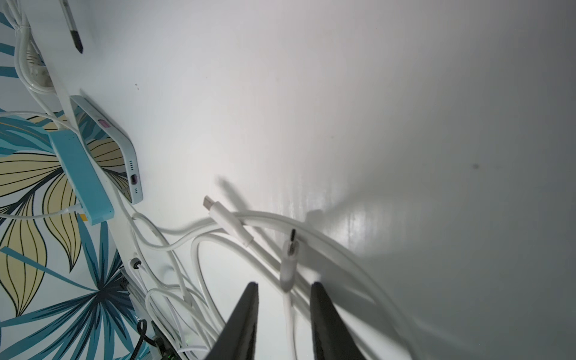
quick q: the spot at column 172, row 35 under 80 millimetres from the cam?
Nope

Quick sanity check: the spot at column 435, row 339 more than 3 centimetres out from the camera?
Yep

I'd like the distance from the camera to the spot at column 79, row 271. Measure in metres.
0.464 metres or so.

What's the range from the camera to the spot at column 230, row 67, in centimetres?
That's 8.7 centimetres.

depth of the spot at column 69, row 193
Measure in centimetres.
It's about 43.6 centimetres away.

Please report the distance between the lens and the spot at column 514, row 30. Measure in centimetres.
4.1 centimetres, roughly.

